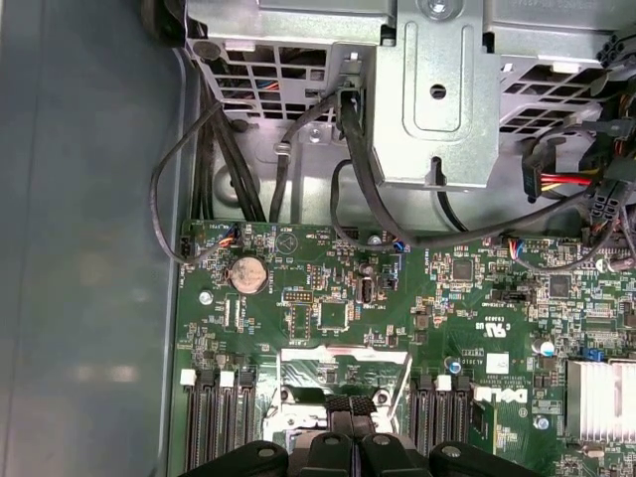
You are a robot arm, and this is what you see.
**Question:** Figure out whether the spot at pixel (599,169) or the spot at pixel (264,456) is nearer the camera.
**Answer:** spot at pixel (264,456)

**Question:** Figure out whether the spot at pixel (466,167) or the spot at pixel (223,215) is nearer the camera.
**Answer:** spot at pixel (466,167)

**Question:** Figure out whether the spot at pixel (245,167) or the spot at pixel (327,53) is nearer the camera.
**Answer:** spot at pixel (327,53)

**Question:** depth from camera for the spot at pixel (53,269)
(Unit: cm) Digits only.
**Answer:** 11.8

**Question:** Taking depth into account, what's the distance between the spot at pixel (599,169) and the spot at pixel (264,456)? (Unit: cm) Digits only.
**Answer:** 16.3

